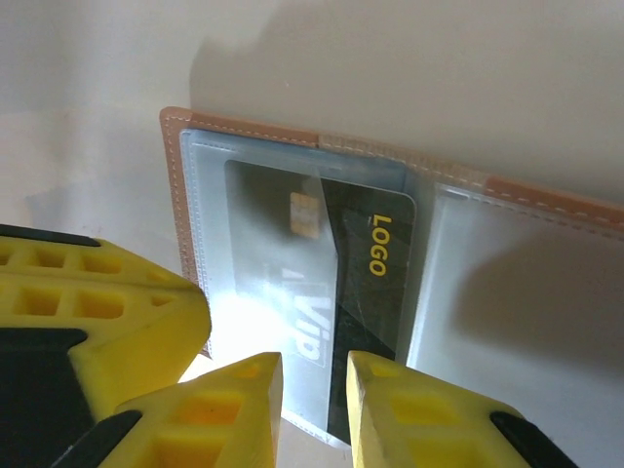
(1) From this vantage point, how far off is the card holder near (174,185), in centimeters? Reply in plain English.
Solution: Maybe 13.6 centimetres.
(2) From this vantage point, how far off is the credit card near (375,292), in centimeters? Reply in plain English.
Solution: Maybe 9.8 centimetres.
(3) From this vantage point, how far off is pixel (431,396), in centimeters? Reply in plain English.
Solution: Maybe 7.0 centimetres.
(4) From this vantage point, how far off is pixel (171,96), in centimeters? Reply in plain English.
Solution: Maybe 12.6 centimetres.
(5) From this vantage point, how far off is pixel (113,52), in centimeters? Reply in plain English.
Solution: Maybe 13.4 centimetres.
(6) From this vantage point, how far off is pixel (322,232), in centimeters? Reply in plain English.
Solution: Maybe 10.0 centimetres.
(7) Give the depth of pixel (80,14) relative to the camera. (Unit: centimeters) Reply in plain English.
Solution: About 13.7 centimetres.
